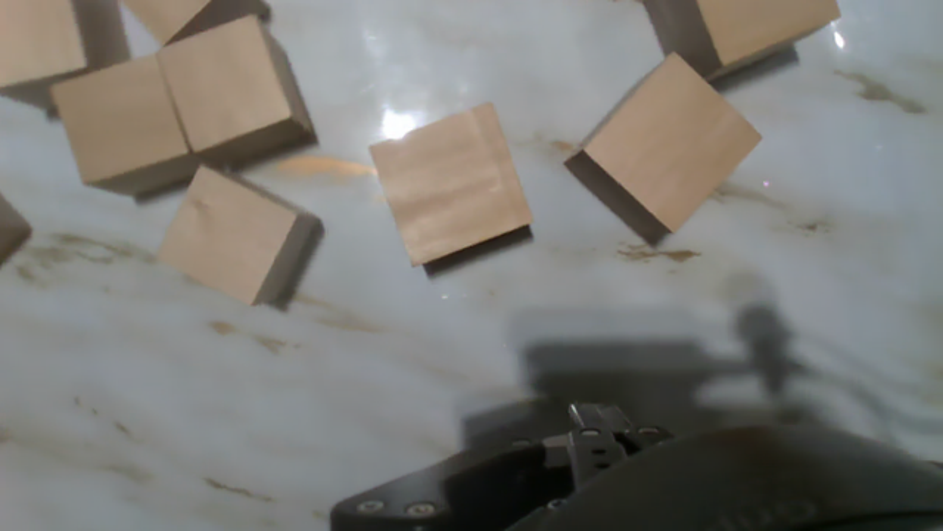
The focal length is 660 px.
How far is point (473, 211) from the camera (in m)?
0.306
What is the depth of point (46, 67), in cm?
30.7
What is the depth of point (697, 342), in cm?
37.0
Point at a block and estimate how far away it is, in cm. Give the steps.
Pixel: (447, 171)
Endpoints: (391, 207), (511, 162)
Size in the image = √((511 − 391)² + (207 − 162)²) = 128 px
True size ≈ 5.9 cm
Depth = focal length × true size / size in the image = 660 × 5.9 / 128 = 30.4 cm
